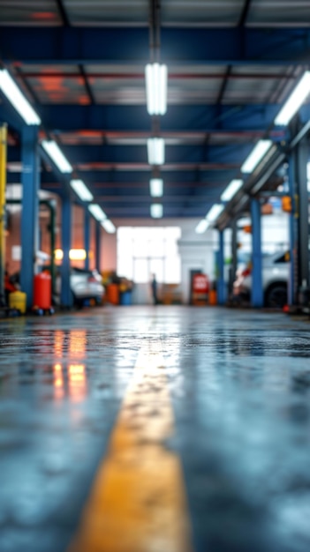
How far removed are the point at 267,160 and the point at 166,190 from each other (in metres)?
7.82

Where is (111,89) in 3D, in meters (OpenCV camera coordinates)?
(-0.94, -4.06, 12.16)

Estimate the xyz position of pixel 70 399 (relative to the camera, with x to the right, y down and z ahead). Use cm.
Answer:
(-28, 41, 185)

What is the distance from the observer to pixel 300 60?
9.17 m

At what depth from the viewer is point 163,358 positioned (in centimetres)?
308

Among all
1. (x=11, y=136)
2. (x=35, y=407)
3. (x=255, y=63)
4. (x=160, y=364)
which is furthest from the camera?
(x=11, y=136)

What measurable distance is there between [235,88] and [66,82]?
3.66 metres

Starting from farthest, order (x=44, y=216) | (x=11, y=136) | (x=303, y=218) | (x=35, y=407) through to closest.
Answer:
1. (x=44, y=216)
2. (x=11, y=136)
3. (x=303, y=218)
4. (x=35, y=407)

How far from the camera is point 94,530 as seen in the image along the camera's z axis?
78 cm

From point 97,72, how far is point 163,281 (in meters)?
22.3

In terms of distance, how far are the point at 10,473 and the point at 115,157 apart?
1543 cm

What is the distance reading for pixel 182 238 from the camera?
31641mm

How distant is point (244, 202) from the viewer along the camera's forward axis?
18.4 metres

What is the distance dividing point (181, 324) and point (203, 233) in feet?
81.0

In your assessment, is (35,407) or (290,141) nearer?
(35,407)

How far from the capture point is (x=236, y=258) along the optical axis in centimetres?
1950

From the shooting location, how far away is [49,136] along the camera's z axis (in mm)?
13117

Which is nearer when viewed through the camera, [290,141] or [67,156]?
[290,141]

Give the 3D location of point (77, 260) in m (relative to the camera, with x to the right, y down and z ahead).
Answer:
(-4.06, -0.81, 29.28)

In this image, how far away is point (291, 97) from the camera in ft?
32.8

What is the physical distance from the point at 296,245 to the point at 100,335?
6.92 meters

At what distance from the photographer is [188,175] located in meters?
18.9

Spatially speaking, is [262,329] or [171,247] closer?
[262,329]
